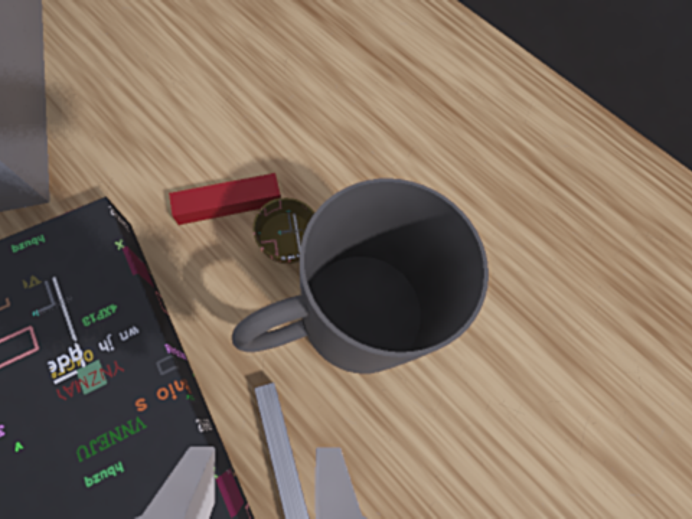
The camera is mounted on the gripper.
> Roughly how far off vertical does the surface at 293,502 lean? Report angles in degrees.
90
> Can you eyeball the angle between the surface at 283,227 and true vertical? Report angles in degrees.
90
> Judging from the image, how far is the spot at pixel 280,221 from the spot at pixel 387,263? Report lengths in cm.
7.6
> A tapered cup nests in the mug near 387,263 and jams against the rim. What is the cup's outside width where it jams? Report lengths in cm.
7.5
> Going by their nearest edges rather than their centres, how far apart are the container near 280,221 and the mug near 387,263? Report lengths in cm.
1.0
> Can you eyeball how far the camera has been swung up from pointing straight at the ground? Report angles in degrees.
21
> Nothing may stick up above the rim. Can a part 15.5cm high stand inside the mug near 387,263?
no
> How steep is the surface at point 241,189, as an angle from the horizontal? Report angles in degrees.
0
